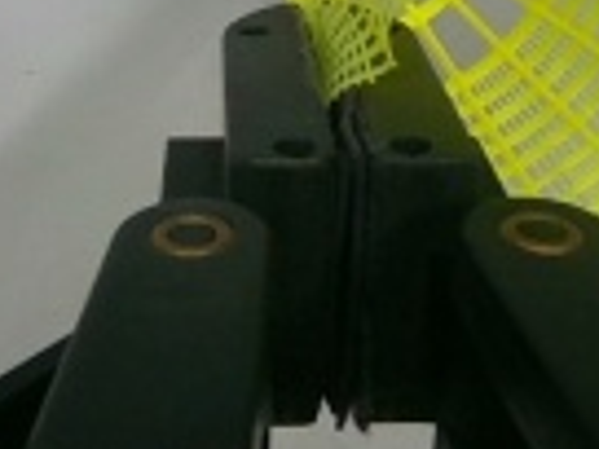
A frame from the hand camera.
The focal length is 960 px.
- the spot at (508,305) depth estimate: 7 cm
- farther of the spot at (451,358) and the spot at (543,446): the spot at (451,358)
- the spot at (218,341) distance to camera: 7 cm
- more distant of the spot at (323,244) / the spot at (200,11): the spot at (200,11)
